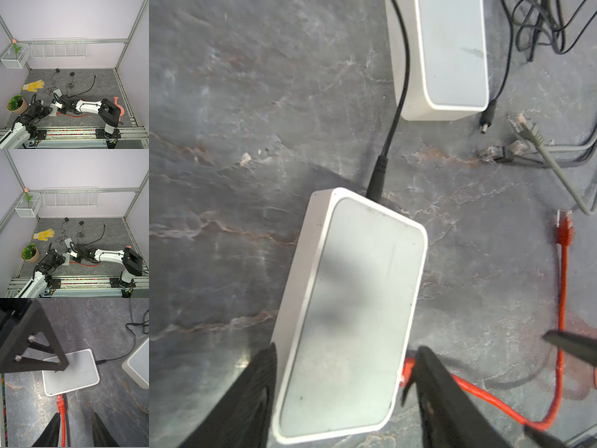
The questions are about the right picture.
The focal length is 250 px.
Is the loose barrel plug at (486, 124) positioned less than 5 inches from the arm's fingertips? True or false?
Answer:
False.
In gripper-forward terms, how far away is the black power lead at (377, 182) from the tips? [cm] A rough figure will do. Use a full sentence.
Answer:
Ignoring sideways offset, the black power lead at (377, 182) is ahead of the fingertips along the tool axis by 7 centimeters.
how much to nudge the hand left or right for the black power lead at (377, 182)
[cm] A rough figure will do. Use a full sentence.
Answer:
The side offset from the fingertips to the black power lead at (377, 182) works out to 2 centimeters right.
